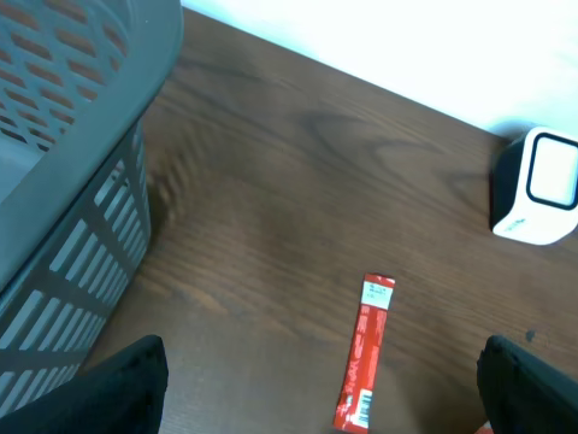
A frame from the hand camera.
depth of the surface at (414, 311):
425 mm
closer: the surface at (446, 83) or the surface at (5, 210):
the surface at (5, 210)
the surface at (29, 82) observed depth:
289 mm
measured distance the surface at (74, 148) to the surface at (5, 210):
28 mm
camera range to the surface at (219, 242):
420 mm
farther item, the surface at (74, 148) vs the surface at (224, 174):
the surface at (224, 174)
